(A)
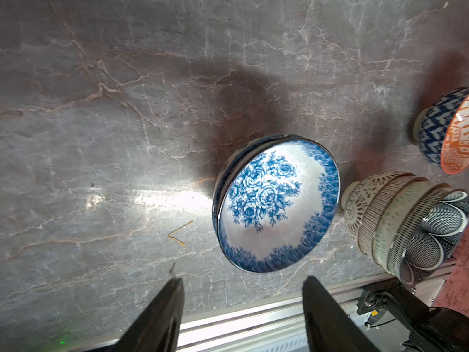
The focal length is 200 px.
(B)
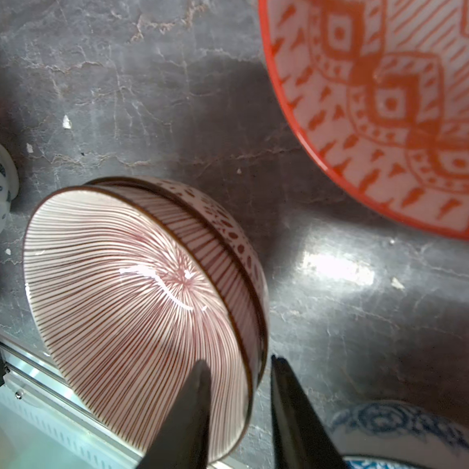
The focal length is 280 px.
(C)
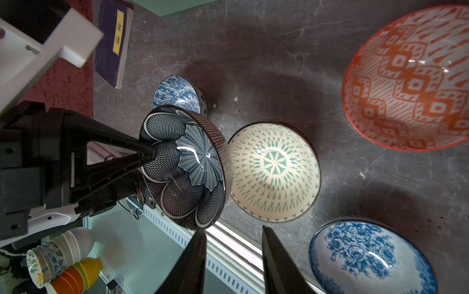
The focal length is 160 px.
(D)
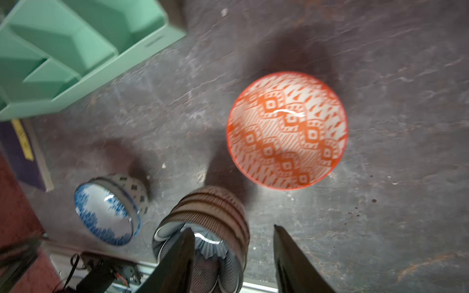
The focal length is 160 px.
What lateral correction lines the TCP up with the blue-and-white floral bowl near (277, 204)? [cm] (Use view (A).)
3.9 cm right
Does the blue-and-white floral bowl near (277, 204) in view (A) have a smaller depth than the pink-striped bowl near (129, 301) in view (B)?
no
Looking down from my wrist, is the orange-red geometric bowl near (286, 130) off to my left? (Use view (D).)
no
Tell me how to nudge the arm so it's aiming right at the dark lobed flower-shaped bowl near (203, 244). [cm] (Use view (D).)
4.2 cm left, then 14.1 cm down
